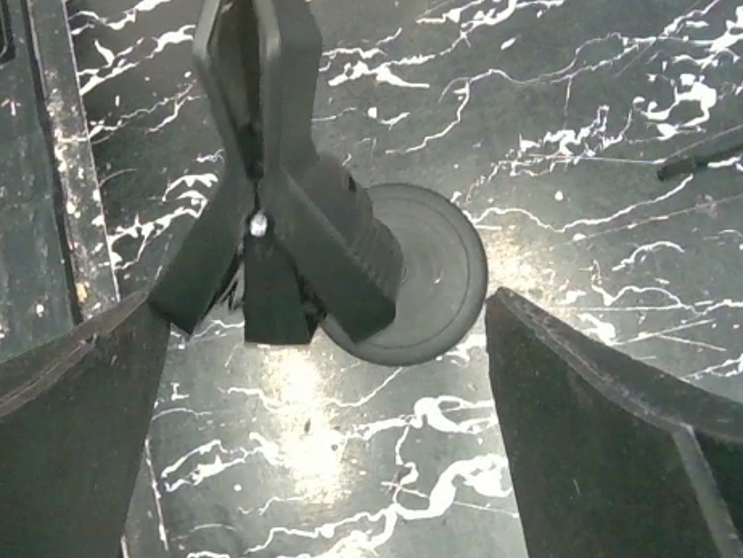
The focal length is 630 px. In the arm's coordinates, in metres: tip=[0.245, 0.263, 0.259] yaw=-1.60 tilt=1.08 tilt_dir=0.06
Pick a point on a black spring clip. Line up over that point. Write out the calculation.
Black spring clip: pixel (280, 190)
Spot straight below the gripper: (324, 304)
Gap right in the picture ≈ 0.000 m
Gap up in the picture ≈ 0.017 m
Picture right, in the arm's axes = (cos(yaw), sin(yaw)) = (cos(-1.60), sin(-1.60)) = (-0.029, -1.000)
Picture up, in the arm's axes = (-sin(yaw), cos(yaw)) = (1.000, -0.029)
Move = gap right × picture right + gap up × picture up = 0.000 × (-0.029, -1.000) + 0.017 × (1.000, -0.029) = (0.017, 0.000) m
Target = tip + move = (0.245, 0.263) + (0.017, 0.000) = (0.262, 0.263) m
Distance to move = √(0.017² + 0.000²) = 0.017 m
Already lined up (within 0.02 m)? 0.017 < 0.02, so yes
